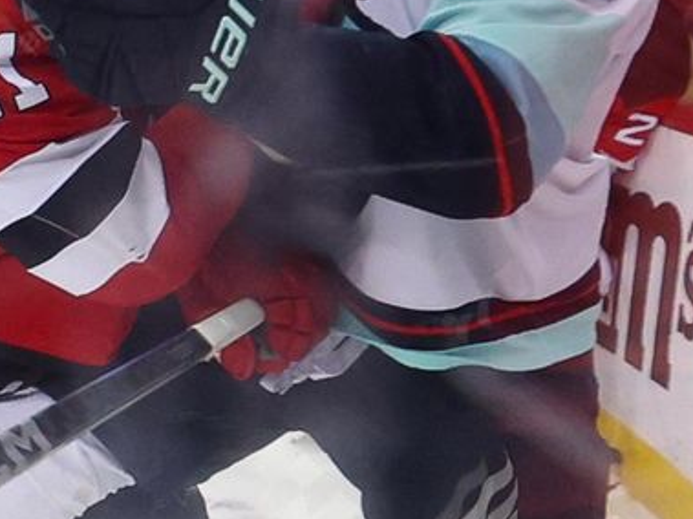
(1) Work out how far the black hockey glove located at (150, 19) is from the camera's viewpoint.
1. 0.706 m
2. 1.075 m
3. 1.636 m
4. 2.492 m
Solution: 4
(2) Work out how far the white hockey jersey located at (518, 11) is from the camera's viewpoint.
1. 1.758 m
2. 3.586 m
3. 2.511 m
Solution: 3
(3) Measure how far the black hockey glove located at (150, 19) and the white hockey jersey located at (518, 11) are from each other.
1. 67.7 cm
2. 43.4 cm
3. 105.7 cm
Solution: 2
